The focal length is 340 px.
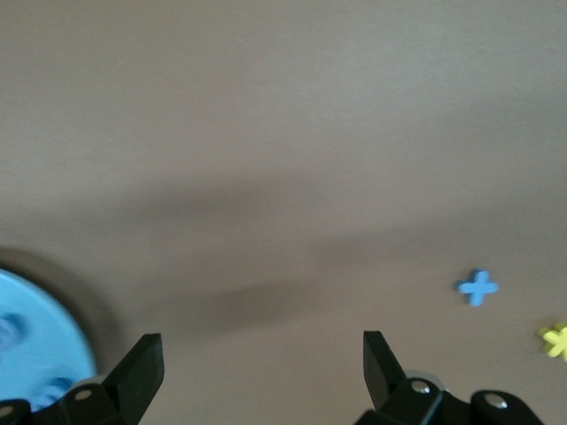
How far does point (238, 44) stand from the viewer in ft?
0.780

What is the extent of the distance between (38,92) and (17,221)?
0.099 meters

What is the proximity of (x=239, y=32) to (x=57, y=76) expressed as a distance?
0.133m

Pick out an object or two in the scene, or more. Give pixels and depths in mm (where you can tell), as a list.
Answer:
- blue cross letter (477,288): 272 mm
- yellow letter (555,341)

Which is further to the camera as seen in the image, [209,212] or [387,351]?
[209,212]

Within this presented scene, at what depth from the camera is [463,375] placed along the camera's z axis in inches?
11.64

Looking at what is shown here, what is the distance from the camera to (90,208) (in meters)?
0.260

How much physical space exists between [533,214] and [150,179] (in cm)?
29.8

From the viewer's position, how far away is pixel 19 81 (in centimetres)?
24.0

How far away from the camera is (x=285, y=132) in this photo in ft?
0.822

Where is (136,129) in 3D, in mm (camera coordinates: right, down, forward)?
(-108, -61, 248)

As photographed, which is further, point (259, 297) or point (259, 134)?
point (259, 297)

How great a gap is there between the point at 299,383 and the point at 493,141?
0.820 ft

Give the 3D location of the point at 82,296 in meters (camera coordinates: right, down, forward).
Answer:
(-0.163, 0.066, 0.274)

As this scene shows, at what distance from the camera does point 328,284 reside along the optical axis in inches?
10.85

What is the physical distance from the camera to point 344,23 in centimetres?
23.6

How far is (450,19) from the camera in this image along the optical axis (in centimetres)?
23.7

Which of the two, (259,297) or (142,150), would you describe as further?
(259,297)
